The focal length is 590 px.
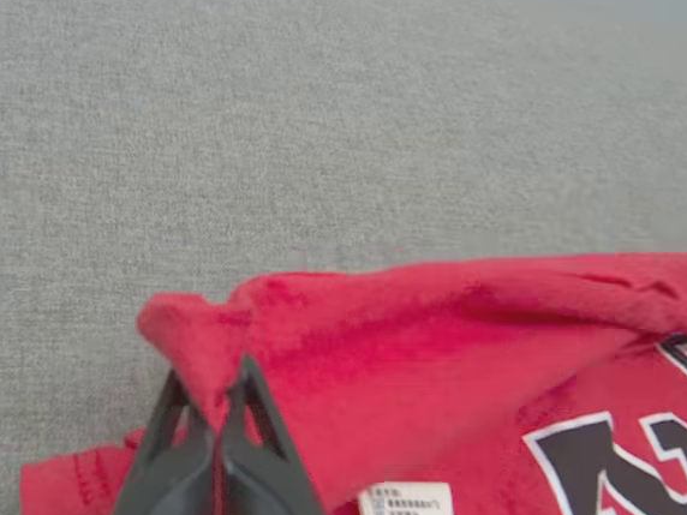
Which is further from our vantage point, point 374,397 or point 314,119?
point 314,119

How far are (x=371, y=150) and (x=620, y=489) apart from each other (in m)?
0.15

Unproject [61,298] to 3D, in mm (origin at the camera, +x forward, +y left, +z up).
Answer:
(155, 79, -11)

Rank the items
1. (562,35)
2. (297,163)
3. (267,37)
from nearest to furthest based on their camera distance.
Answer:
(297,163)
(267,37)
(562,35)

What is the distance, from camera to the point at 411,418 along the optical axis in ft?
0.53

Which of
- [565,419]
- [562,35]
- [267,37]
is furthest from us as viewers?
[562,35]

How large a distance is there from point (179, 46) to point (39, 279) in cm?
12.8

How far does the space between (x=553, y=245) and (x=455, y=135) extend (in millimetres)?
63

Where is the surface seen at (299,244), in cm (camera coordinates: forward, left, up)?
(20.1, 1.5, 0.4)

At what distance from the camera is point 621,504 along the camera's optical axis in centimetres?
19.1

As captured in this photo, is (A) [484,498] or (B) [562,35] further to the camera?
(B) [562,35]

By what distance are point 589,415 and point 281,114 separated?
0.15 meters

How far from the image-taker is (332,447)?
0.15 meters

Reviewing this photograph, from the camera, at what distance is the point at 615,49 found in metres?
0.42

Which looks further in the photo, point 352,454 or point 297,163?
point 297,163

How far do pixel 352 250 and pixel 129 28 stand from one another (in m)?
0.13

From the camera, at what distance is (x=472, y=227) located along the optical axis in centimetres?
24.1

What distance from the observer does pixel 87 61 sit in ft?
0.71

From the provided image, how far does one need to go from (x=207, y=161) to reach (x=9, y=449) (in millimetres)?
119

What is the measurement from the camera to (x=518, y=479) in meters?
0.17

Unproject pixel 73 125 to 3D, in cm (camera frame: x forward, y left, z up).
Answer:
(19.4, 9.2, 4.6)

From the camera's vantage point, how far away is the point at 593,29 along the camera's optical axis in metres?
0.43

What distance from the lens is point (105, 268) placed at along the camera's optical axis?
0.544ft
